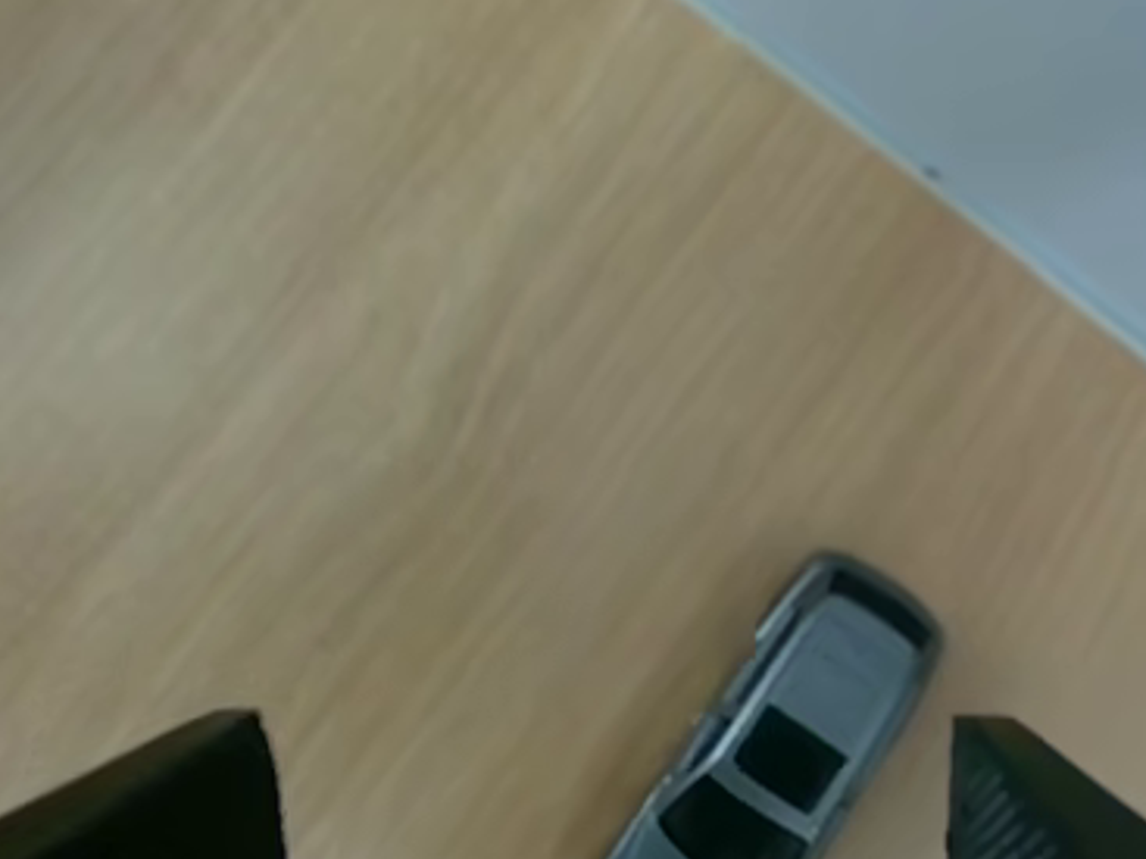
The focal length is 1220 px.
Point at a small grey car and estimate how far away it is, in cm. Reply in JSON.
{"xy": [772, 769], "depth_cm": 16.8}
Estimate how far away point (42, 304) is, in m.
0.180
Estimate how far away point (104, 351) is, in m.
0.181
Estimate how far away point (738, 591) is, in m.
0.192
